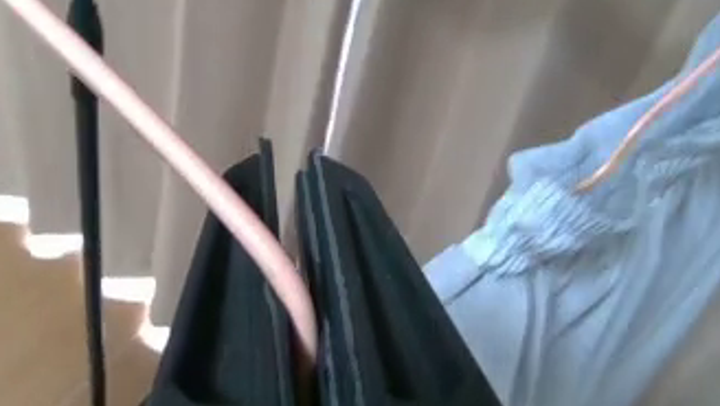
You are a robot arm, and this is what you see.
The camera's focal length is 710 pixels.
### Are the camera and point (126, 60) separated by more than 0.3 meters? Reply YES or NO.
YES.

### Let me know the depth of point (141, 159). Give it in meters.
0.997 meters.

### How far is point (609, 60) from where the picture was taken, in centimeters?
64.3 centimeters.

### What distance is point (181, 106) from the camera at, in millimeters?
859 millimeters.

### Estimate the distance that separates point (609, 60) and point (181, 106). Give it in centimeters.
47.8 centimeters.

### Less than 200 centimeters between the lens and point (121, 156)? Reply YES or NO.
YES.

